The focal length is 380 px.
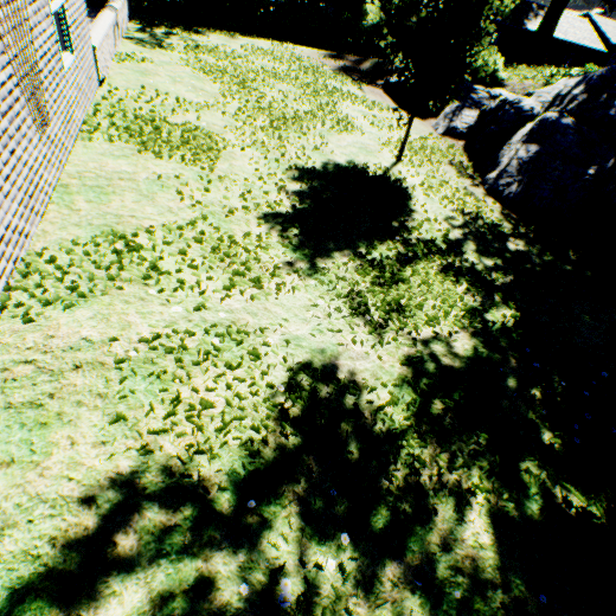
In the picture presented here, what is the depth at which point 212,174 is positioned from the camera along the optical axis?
7.22 metres

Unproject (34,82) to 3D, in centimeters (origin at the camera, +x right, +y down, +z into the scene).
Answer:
(-350, -290, 527)

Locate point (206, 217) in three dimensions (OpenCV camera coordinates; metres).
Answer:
(-1.45, -1.31, 5.70)

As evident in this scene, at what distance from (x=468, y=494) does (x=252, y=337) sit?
2.72m

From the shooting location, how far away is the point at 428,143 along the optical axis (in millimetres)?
11566

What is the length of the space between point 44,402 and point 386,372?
3.31 m

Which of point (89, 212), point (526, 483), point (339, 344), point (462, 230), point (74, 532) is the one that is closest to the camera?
point (74, 532)

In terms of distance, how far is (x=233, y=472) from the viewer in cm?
311

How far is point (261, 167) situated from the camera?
8.04m

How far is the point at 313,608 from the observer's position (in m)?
2.57

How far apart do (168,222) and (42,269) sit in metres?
1.57

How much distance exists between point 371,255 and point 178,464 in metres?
4.39

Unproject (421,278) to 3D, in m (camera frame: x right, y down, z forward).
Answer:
(1.82, -0.45, 5.94)

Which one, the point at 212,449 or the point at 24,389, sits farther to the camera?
the point at 24,389

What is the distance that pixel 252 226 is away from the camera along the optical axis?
6.13m

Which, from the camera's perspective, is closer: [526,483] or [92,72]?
[526,483]

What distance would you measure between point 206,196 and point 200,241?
1.53 m

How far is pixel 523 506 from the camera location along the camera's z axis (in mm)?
3434

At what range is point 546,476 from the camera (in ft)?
12.1

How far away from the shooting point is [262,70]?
14.3 metres

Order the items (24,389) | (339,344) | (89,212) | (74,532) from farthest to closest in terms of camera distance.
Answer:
1. (89,212)
2. (339,344)
3. (24,389)
4. (74,532)

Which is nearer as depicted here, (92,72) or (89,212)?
(89,212)

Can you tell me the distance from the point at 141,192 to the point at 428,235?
197 inches
